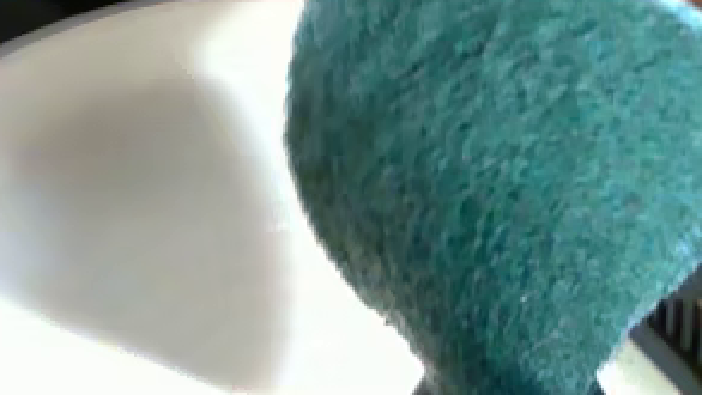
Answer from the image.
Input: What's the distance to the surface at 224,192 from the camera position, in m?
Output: 0.18 metres.
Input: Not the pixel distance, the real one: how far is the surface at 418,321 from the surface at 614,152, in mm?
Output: 25 millimetres.
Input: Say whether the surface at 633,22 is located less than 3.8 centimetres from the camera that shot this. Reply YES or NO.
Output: NO.
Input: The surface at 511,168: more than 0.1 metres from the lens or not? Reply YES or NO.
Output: NO.
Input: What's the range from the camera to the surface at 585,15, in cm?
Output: 7 centimetres.
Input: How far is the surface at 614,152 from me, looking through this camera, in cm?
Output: 7 centimetres.
